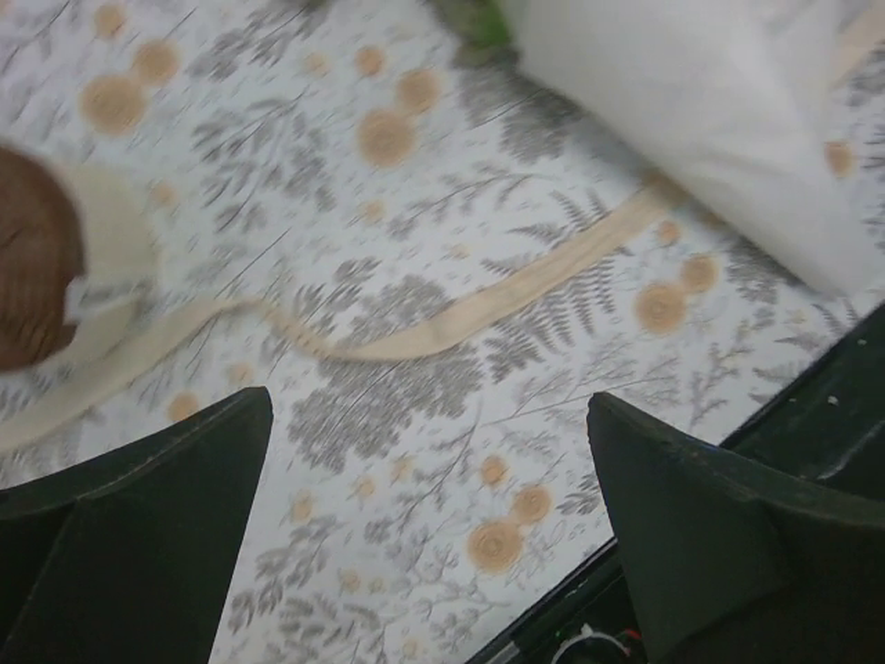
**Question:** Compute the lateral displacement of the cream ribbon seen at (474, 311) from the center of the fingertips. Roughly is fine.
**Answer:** right: 0.03 meters

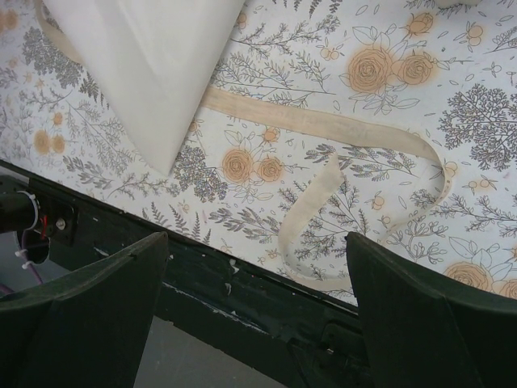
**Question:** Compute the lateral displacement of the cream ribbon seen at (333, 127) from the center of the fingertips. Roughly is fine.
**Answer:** right: 0.08 meters

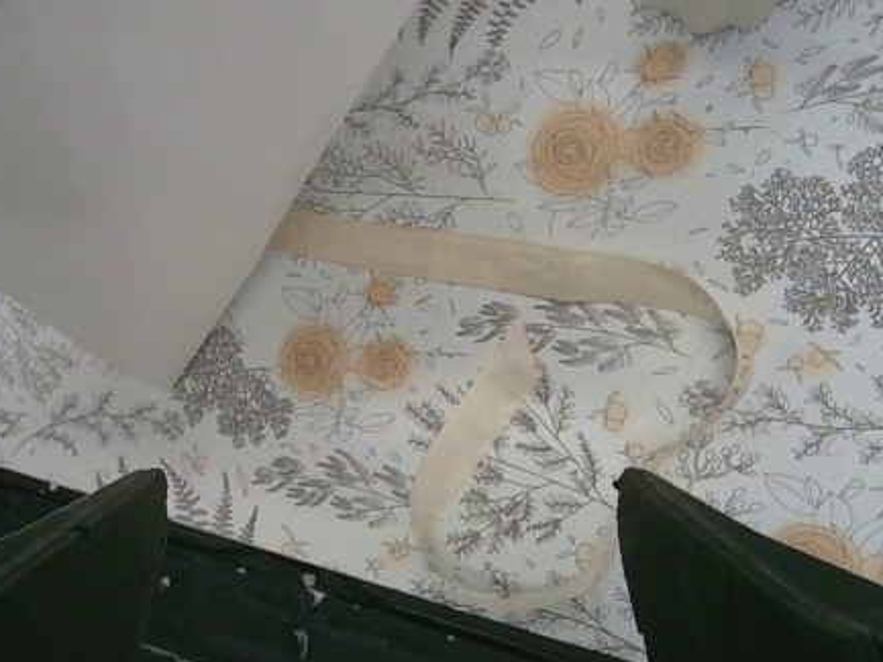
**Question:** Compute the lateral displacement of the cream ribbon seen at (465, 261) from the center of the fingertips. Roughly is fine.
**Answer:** right: 0.04 meters

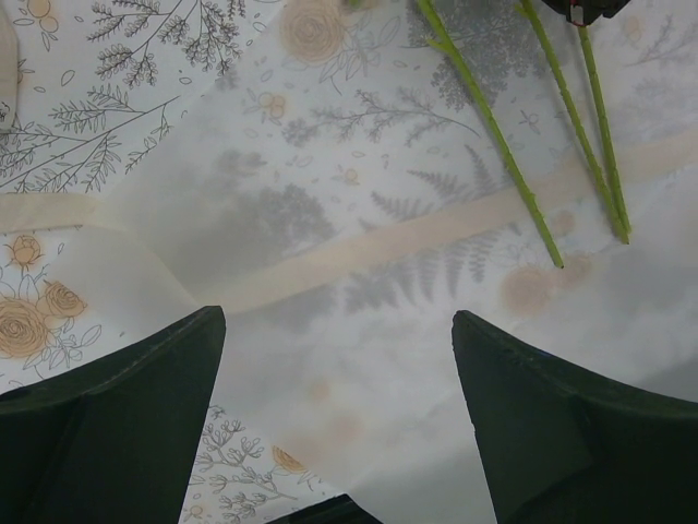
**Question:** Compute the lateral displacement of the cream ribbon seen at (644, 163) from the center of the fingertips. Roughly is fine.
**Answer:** right: 0.22 meters

